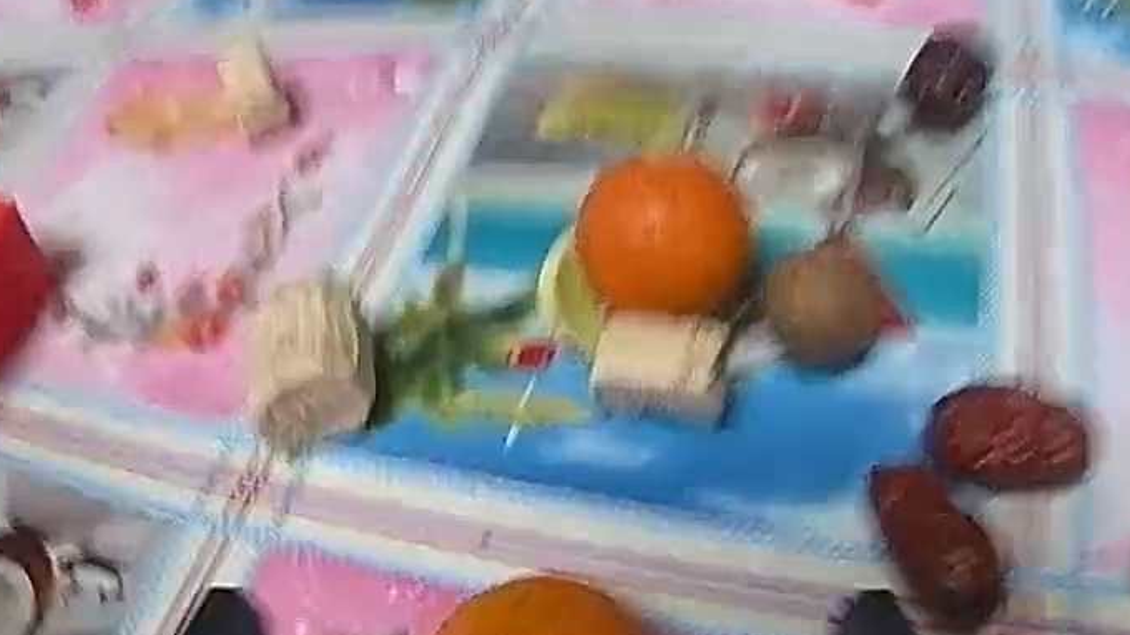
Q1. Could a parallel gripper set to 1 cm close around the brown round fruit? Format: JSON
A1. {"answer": false}

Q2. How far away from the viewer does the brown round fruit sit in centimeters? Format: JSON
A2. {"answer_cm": 17.9}

